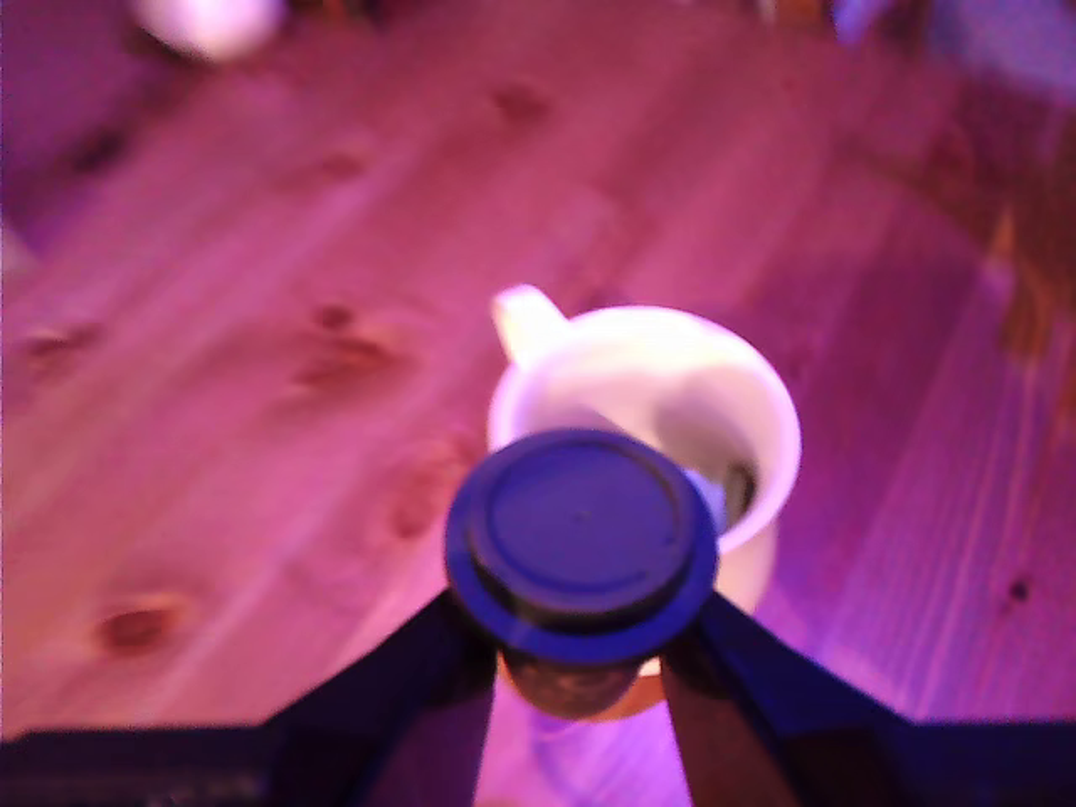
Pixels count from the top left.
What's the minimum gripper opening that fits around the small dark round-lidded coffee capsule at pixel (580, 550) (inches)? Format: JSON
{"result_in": 1.2}

